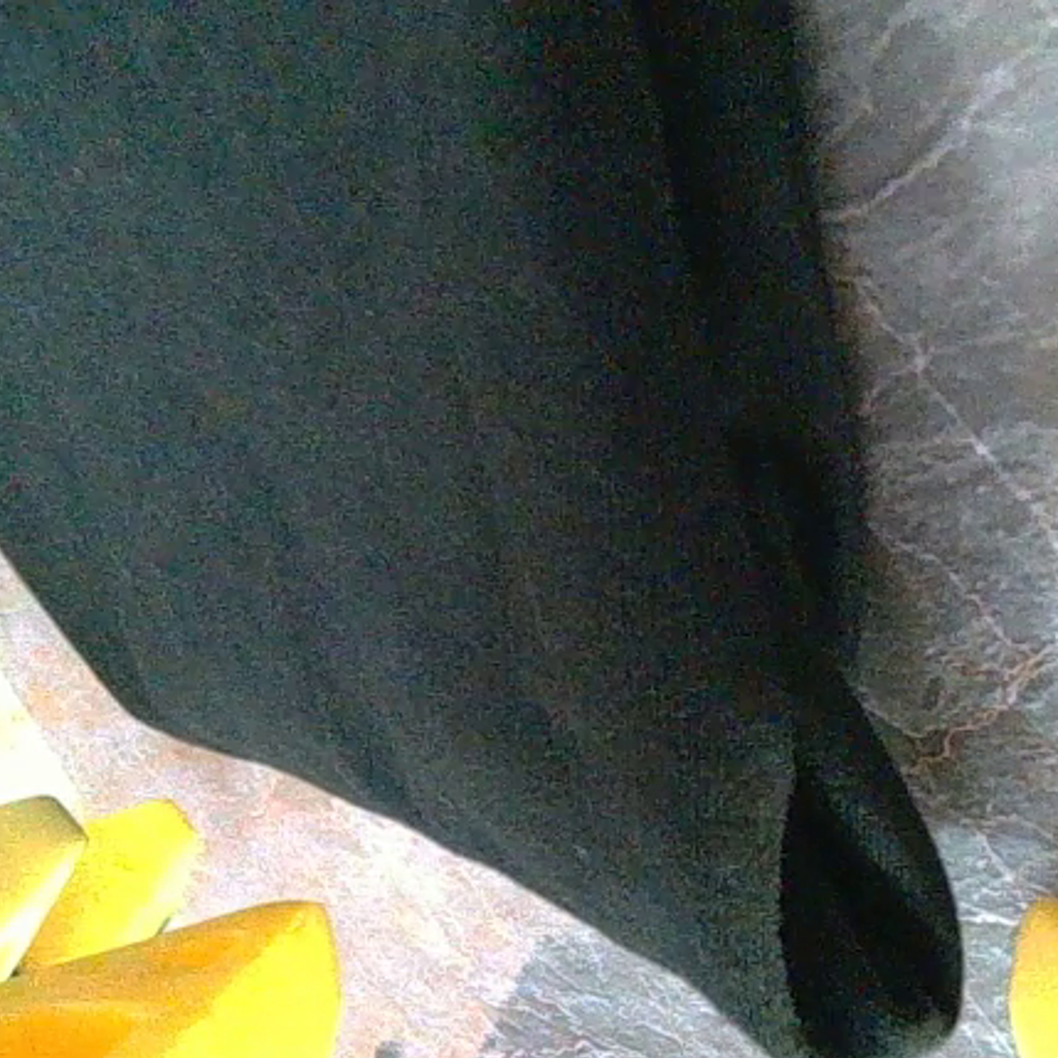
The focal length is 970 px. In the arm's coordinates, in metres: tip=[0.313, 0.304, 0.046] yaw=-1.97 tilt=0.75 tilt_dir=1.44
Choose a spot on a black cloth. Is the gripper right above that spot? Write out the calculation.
Black cloth: at (373, 356)
Spot straight below the gripper: (831, 790)
Error right in the picture ≈ -0.052 m
Error up in the picture ≈ 0.042 m
Picture right, in the arm's axes = (cos(yaw), sin(yaw)) = (cos(-1.97), sin(-1.97)) = (-0.389, -0.921)
Picture up, in the arm's axes = (-sin(yaw), cos(yaw)) = (0.921, -0.389)
Move = error right × picture right + error up × picture up = -0.052 × (-0.389, -0.921) + 0.042 × (0.921, -0.389) = (0.059, 0.032) m
New position = tip + move = (0.313, 0.304) + (0.059, 0.032) = (0.372, 0.336) m
Distance to move = √(0.059² + 0.032²) = 0.067 m
Lined up (within 0.02 m)? 0.067 ≥ 0.02, so no
